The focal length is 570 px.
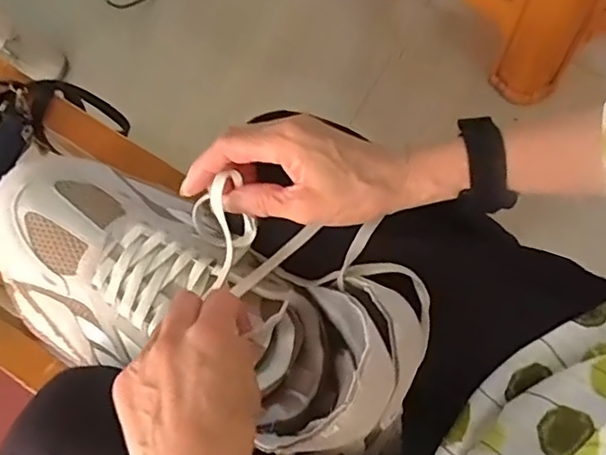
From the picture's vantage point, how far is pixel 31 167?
1.305ft

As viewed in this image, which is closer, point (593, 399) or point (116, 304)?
point (593, 399)

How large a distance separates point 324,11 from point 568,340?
2.453ft

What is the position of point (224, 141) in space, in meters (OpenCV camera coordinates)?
(-0.048, -0.052, 0.345)

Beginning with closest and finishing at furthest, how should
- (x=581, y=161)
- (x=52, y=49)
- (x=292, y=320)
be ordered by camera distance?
(x=581, y=161), (x=292, y=320), (x=52, y=49)

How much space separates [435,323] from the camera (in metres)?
0.391

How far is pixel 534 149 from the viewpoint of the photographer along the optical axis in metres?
0.336

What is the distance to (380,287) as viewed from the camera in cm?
37.4

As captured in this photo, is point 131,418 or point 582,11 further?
point 582,11

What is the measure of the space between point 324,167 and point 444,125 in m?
0.634

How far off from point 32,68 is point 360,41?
533 millimetres

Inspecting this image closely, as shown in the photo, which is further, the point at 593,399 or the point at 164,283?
the point at 164,283

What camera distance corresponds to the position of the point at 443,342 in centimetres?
39.1

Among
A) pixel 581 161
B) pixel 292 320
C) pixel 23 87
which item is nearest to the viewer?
pixel 581 161

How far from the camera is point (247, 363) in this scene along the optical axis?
1.027 ft

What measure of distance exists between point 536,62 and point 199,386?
0.749 metres

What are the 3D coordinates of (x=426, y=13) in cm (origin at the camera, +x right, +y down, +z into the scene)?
(21.0, -36.3, 95.9)

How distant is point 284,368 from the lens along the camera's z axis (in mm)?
397

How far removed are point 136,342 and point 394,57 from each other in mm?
722

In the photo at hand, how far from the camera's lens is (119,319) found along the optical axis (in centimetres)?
38.6

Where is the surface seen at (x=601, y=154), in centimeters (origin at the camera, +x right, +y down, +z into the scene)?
(17.5, -4.3, 33.1)

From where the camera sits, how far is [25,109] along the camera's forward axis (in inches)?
20.56

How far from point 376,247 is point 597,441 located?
6.71 inches
